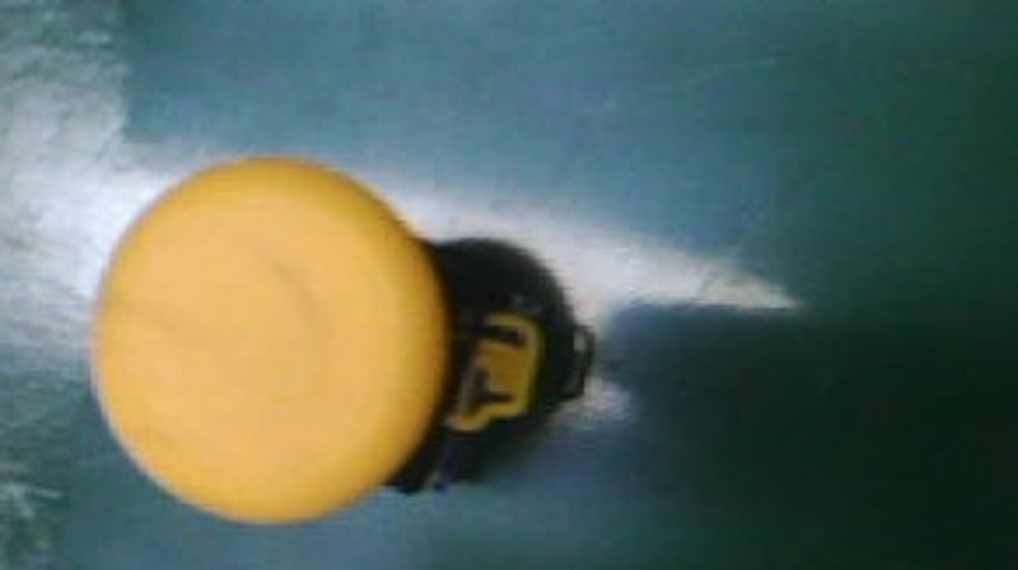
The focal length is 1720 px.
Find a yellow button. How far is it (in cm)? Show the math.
Position in the image: (271, 309)
Endpoints: (269, 159), (269, 519)
Apparent size = 519 - 159 = 360 px
Actual size ≈ 3.2 cm
Distance = focal length * actual size / apparent size = 1720 * 3.2 / 360 = 15.3 cm
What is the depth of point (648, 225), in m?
0.246
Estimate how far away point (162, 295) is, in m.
0.154
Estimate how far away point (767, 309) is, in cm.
24.2
